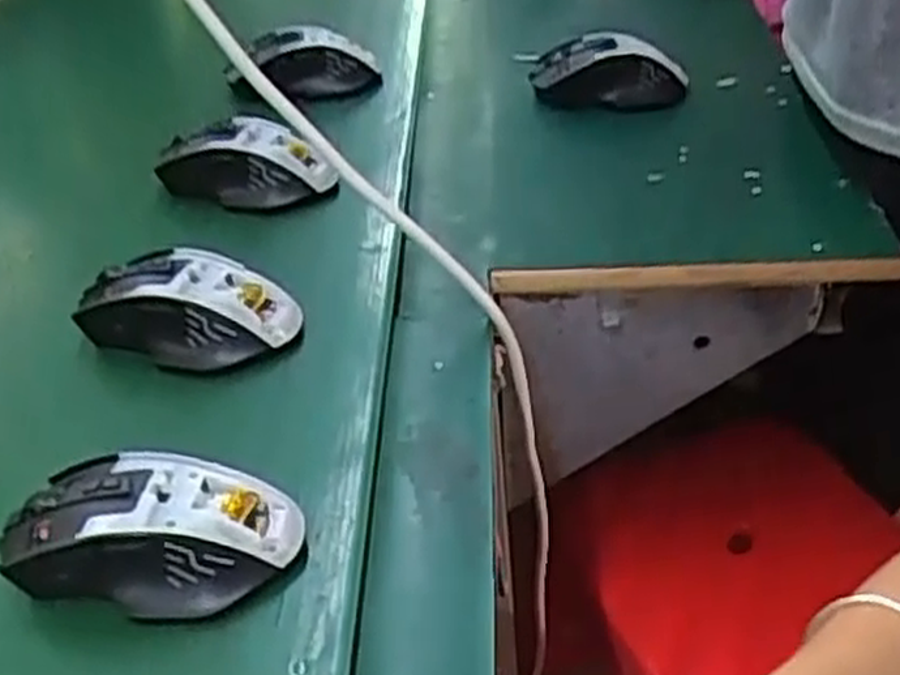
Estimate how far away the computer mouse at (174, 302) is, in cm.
53.9
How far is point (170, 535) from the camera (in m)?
0.401
